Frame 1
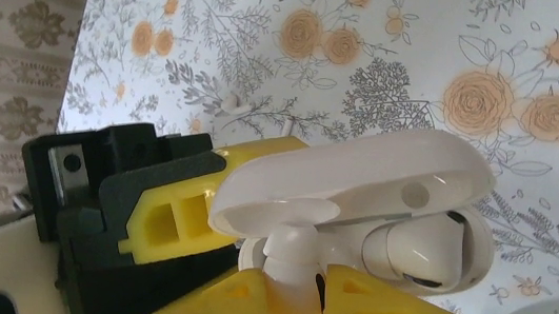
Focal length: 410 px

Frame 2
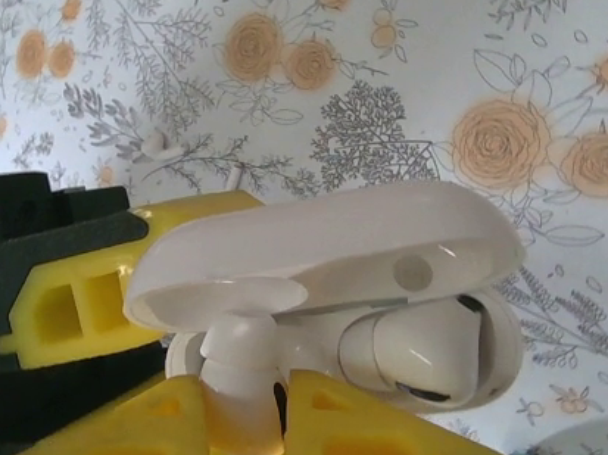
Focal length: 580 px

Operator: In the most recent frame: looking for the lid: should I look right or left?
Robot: Right
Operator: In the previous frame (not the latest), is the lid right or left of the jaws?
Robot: Right
